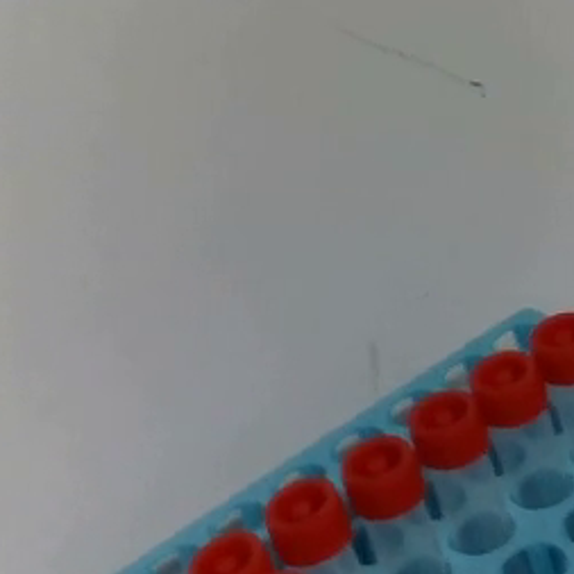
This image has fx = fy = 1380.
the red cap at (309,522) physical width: 3 cm
